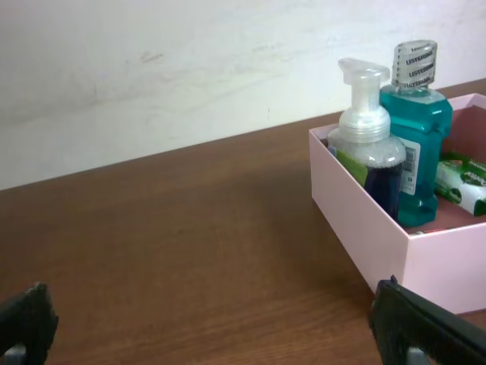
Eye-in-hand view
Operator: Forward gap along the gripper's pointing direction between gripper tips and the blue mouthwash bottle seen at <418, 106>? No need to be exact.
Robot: 21 centimeters
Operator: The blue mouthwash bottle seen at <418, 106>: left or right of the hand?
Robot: right
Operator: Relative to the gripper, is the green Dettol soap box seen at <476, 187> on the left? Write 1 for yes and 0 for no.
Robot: 0
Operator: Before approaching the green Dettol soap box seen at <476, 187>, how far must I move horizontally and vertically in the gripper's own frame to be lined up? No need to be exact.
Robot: 26 centimeters right / 7 centimeters down
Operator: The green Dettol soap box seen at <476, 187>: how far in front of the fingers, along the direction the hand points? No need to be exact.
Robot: 22 centimeters
